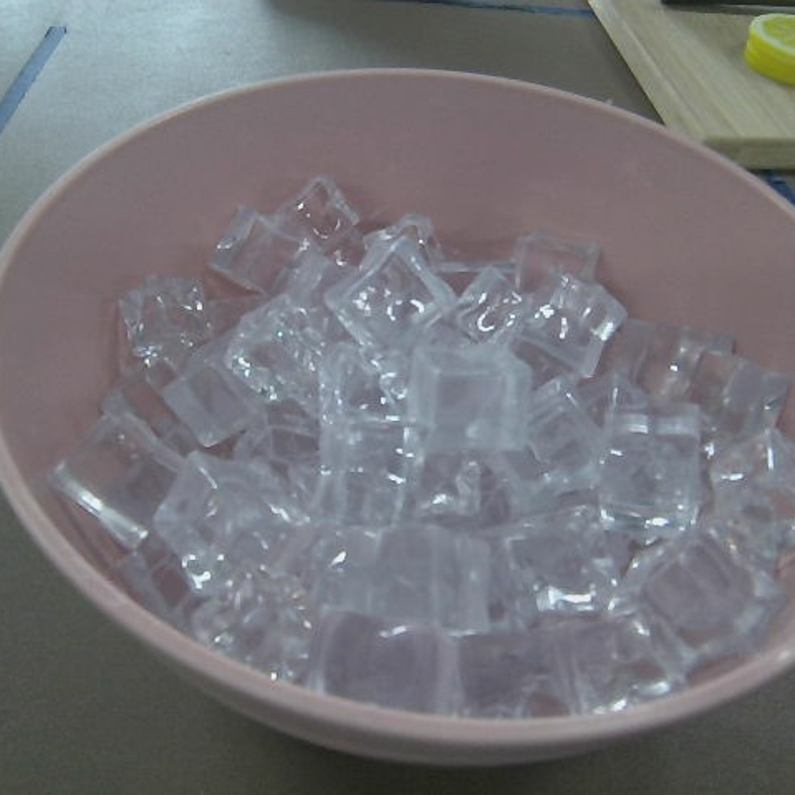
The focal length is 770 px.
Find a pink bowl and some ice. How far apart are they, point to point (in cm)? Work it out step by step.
Pink bowl: pixel (501, 158), depth ≈ 25.0 cm
Ice: pixel (467, 393), depth ≈ 18.5 cm
Offset across the image ≈ 7.9 cm
Depth offset = 25.0 − 18.5 = 6.5 cm
Straight-line distance = √(offset across the image² + depth offset²) = √(7.9² + 6.5²) = 10.2 cm
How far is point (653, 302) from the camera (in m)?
0.236
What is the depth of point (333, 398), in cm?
19.1
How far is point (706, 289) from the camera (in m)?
0.221
